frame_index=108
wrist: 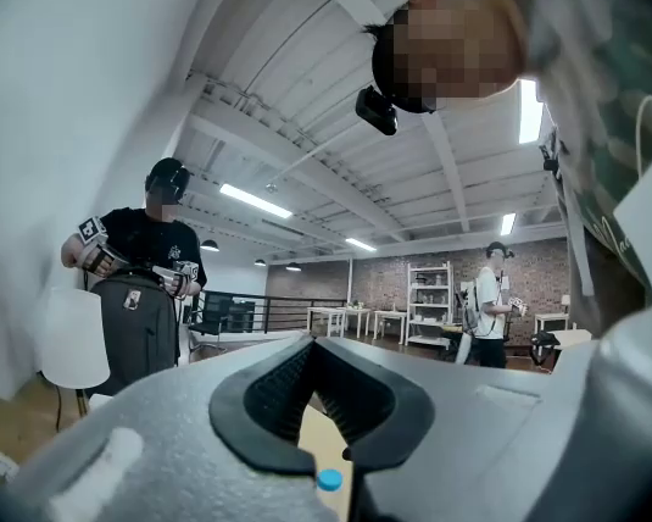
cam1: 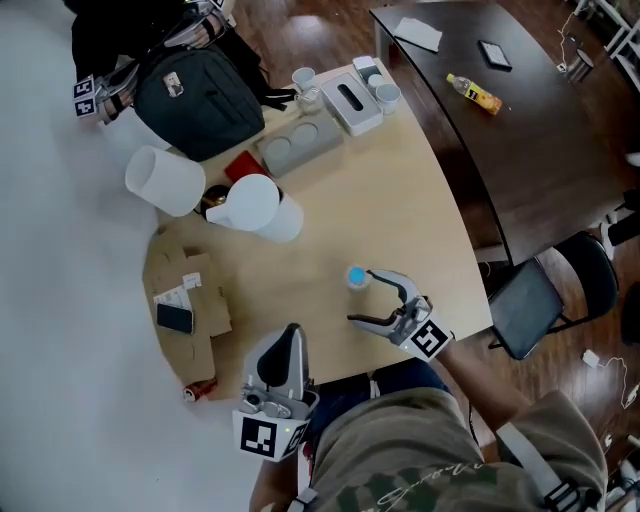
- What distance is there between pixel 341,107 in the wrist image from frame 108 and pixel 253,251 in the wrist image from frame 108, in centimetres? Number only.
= 401
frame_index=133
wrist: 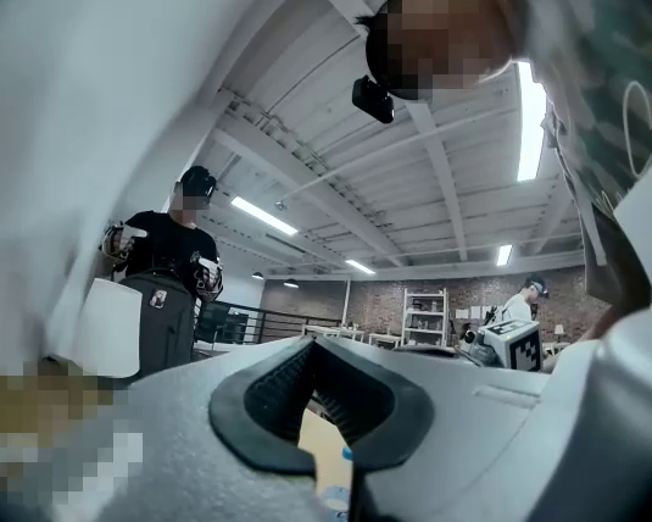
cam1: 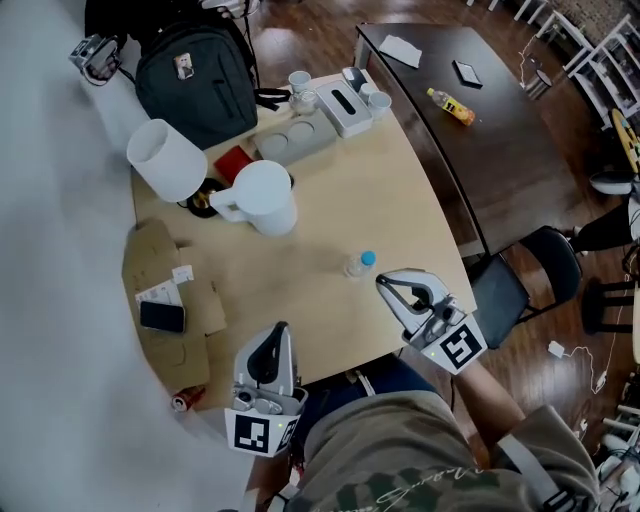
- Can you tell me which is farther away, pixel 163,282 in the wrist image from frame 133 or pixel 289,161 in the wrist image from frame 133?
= pixel 289,161 in the wrist image from frame 133
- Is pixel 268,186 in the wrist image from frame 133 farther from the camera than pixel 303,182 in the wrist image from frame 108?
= yes
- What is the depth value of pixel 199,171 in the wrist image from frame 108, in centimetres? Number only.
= 251
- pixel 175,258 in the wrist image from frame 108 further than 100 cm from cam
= no
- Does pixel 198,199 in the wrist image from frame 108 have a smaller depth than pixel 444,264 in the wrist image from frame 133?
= yes
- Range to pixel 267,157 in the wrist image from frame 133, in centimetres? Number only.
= 180
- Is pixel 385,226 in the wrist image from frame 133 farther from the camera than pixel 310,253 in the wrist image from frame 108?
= no
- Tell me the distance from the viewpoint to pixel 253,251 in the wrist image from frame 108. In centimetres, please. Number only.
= 466
